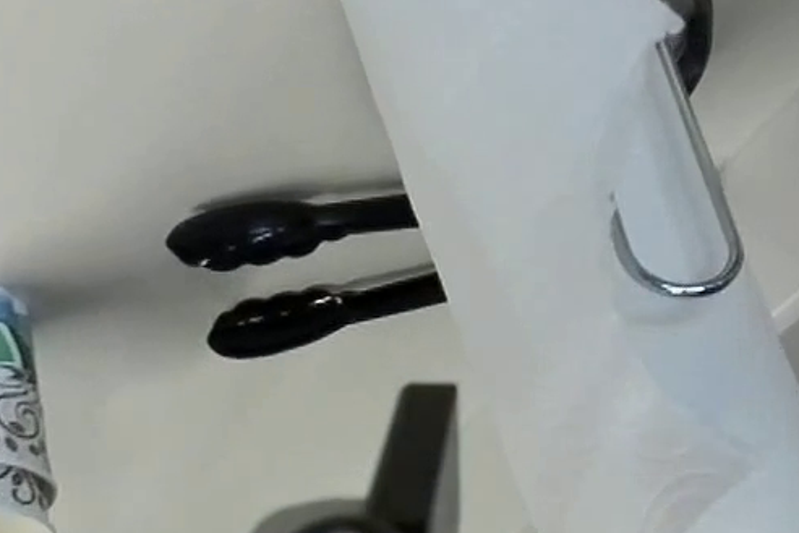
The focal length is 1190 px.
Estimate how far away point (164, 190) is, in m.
0.61
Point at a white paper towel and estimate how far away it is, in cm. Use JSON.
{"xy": [673, 480], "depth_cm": 36.6}
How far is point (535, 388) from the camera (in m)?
0.40
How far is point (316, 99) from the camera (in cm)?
58.4
